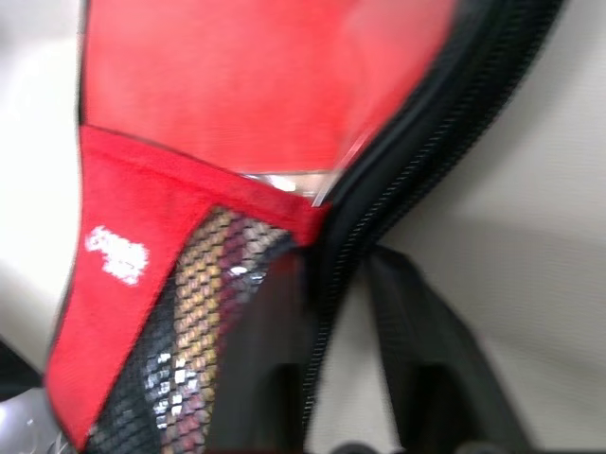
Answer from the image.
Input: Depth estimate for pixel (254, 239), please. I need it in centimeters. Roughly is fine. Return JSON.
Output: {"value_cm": 10}
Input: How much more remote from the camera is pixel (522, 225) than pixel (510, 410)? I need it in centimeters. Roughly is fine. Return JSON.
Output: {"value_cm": 3}
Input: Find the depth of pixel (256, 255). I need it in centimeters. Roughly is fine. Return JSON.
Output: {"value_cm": 10}
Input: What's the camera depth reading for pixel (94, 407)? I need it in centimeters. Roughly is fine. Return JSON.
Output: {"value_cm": 14}
